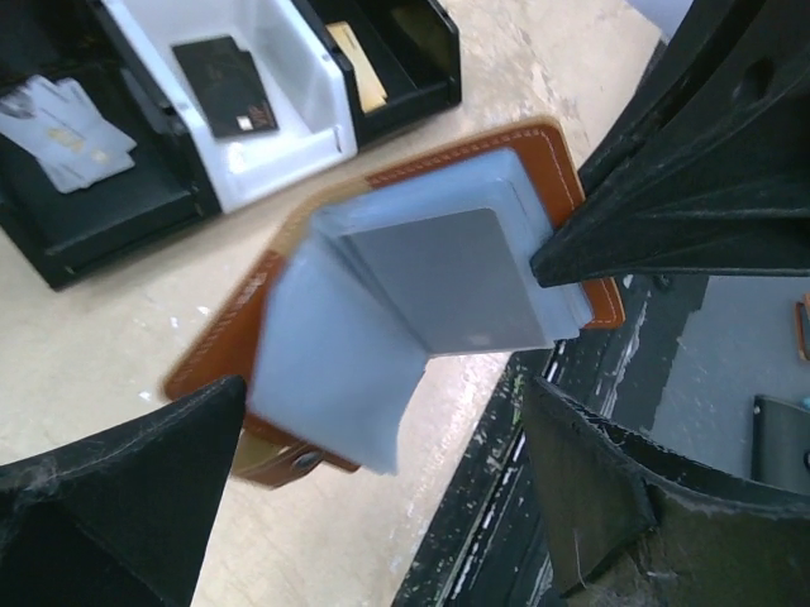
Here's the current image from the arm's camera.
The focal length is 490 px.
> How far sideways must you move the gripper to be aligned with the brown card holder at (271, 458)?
I'd say 38 millimetres left.
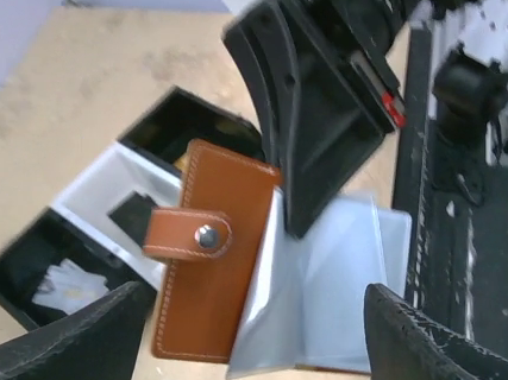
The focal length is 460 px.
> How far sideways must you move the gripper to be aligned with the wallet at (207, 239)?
I'd say 23 millimetres left.
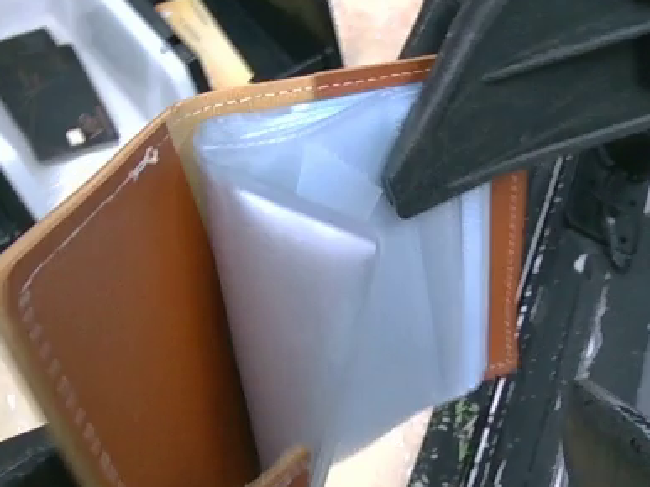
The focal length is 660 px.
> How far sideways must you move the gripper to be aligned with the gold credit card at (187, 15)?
I'd say 154 millimetres left.
